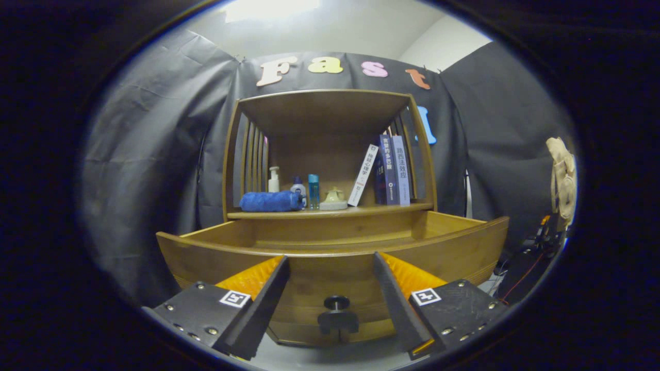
Measured point to point, the surface at (464,207) and the blue cloth near (270,201) are 46 in apart.
The surface at (339,193) has a depth from the camera of 25 in.
The distance between the lens and the blue cloth near (270,201) is 17 in.
The surface at (287,140) is at a depth of 29 in.
The camera is separated from the surface at (325,82) by 31 in.
The estimated distance from the surface at (459,121) to the surface at (287,140) is 47 in.
